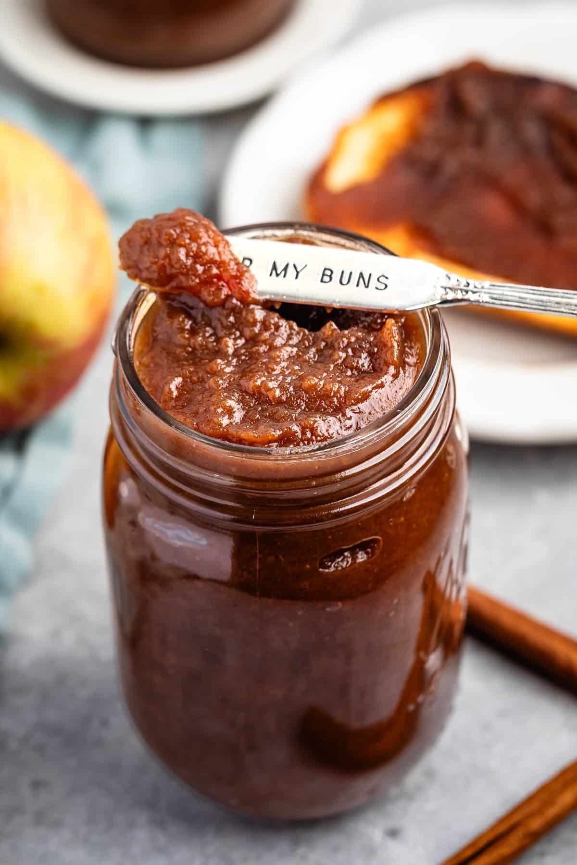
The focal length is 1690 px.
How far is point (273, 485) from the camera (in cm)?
34.5
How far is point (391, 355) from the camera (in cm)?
35.9
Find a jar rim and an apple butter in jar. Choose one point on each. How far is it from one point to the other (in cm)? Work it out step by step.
Jar rim: pixel (307, 450), depth ≈ 34.0 cm
Apple butter in jar: pixel (281, 531), depth ≈ 35.4 cm
Difference in the image plane ≈ 1.8 cm
Depth difference = 35.4 - 34.0 = 1.4 cm
Distance = √(difference in the image plane² + depth difference²) = √(1.8² + 1.4²) = 2.3 cm
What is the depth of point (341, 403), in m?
0.350
